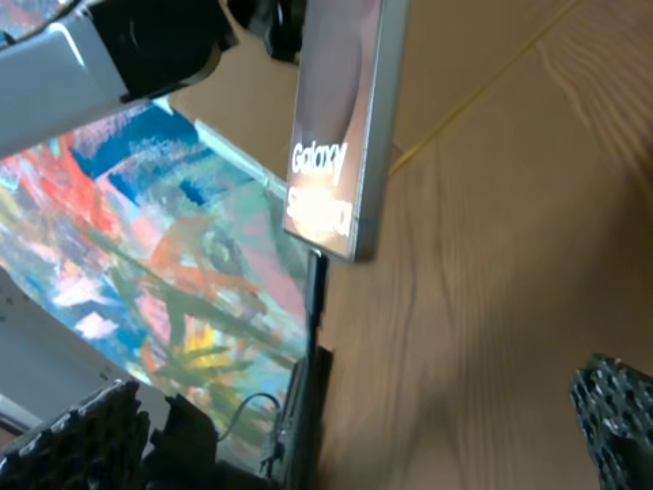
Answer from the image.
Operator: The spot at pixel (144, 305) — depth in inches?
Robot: 47.6 inches.
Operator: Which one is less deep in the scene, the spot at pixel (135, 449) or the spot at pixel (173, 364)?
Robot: The spot at pixel (135, 449).
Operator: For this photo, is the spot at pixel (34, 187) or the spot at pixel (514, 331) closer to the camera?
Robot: The spot at pixel (514, 331).
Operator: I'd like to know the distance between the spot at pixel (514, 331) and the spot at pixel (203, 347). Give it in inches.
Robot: 42.4 inches.
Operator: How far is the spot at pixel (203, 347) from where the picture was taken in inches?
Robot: 50.0 inches.
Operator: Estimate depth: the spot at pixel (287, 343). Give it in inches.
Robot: 46.5 inches.
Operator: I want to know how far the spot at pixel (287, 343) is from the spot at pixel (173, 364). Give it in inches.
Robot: 15.9 inches.
